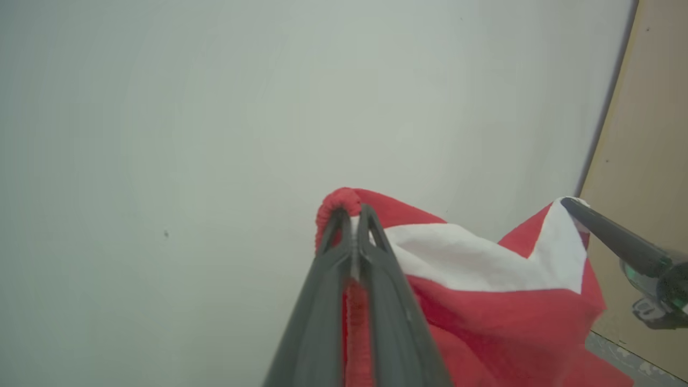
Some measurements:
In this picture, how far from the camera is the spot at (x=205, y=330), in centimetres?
About 38.0 cm.
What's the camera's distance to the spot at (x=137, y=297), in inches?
About 12.6 in.
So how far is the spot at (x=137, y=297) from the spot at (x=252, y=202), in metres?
About 0.188 m.
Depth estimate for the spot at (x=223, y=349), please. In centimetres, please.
About 40.4 cm.
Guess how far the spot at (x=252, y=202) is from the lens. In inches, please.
About 14.7 in.
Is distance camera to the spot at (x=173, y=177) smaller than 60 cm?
Yes.
